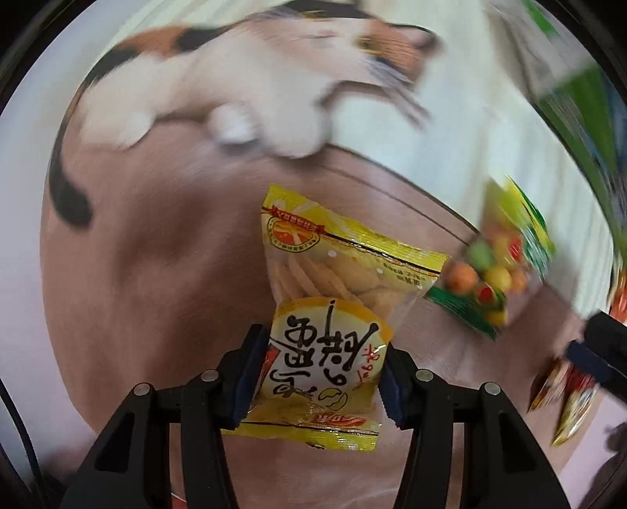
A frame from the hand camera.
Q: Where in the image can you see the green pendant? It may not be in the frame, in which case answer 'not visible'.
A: not visible
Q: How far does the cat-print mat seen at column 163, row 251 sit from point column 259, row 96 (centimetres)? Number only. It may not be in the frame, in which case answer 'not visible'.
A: 10
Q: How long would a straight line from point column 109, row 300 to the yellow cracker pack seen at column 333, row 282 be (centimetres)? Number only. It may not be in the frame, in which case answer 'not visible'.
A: 12
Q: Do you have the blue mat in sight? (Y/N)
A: N.
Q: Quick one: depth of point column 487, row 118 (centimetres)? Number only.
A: 11
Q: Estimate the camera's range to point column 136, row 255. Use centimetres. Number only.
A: 10
